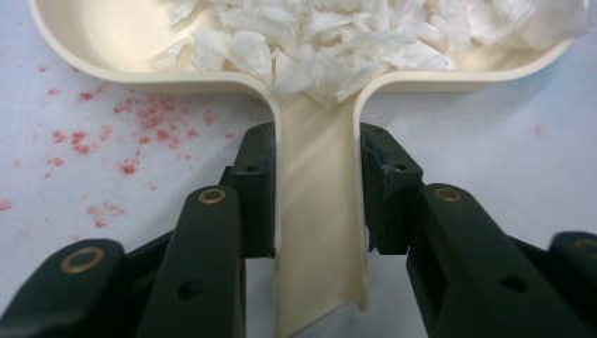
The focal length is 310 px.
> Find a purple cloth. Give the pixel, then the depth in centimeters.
purple cloth not found
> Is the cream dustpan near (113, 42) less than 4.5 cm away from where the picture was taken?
nope
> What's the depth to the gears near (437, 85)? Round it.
not in frame
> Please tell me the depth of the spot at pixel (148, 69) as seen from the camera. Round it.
10 cm
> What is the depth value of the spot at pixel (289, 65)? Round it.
10 cm
